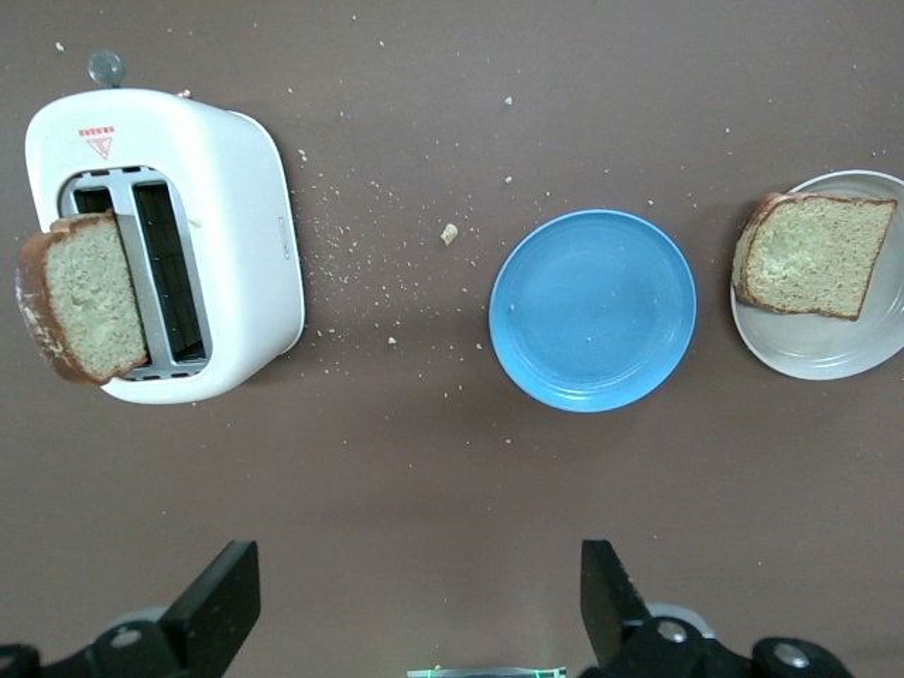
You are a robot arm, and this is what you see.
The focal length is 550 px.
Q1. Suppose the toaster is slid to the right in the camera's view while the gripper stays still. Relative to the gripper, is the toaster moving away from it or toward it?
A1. toward it

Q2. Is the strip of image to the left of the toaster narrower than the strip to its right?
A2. yes

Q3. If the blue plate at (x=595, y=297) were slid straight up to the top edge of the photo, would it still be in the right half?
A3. yes

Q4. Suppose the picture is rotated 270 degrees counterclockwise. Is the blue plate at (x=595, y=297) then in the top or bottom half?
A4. bottom

